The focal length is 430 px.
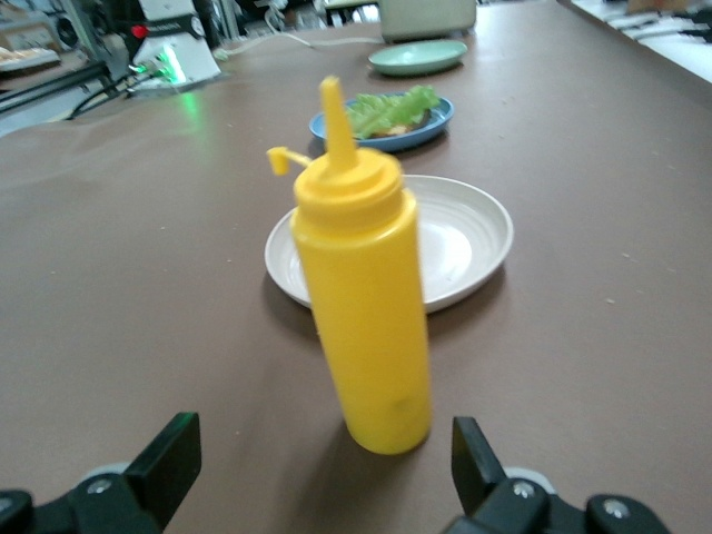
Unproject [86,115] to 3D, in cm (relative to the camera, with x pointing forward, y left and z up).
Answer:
(94.9, 60.7, 34.2)

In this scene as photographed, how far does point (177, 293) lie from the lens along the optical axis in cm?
36.6

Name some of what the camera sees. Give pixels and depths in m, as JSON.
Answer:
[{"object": "bottle", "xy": [362, 300], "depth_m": 0.156}]

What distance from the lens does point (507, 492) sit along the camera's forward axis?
0.338ft

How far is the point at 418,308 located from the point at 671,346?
0.18 meters

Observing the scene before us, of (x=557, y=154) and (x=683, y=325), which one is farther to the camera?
(x=557, y=154)

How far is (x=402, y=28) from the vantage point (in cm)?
112.0

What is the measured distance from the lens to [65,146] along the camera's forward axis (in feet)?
2.52

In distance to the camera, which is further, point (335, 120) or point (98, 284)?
point (98, 284)

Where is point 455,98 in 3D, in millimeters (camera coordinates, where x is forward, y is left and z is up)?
(693, -156, 276)

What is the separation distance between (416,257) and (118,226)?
441 mm

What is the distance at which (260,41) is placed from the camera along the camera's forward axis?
150.2cm

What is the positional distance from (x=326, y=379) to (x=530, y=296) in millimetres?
154

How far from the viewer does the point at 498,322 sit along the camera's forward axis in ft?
0.94

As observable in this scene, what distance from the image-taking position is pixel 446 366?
26.4 cm

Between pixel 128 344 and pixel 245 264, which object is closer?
pixel 128 344

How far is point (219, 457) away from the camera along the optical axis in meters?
0.23

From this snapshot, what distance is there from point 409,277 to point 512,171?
0.35m
